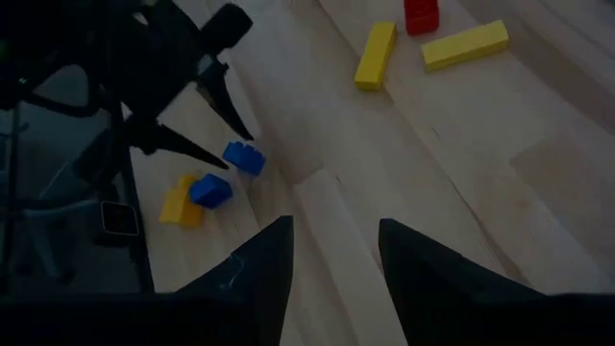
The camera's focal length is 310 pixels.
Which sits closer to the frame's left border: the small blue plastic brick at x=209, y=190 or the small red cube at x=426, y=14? the small blue plastic brick
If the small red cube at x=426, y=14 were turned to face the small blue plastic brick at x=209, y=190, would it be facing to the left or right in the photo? left
